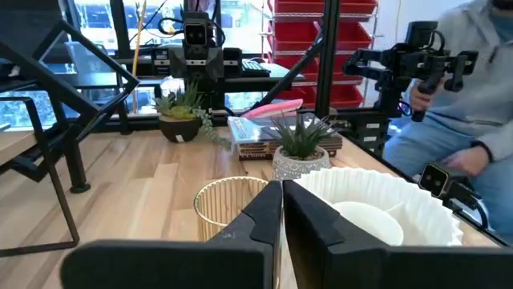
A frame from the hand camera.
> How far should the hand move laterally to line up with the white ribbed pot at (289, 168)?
3.9 cm to the right
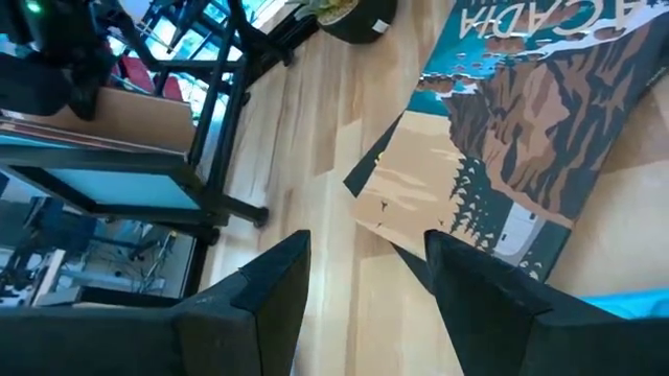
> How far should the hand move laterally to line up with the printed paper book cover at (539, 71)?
12.4 cm to the right
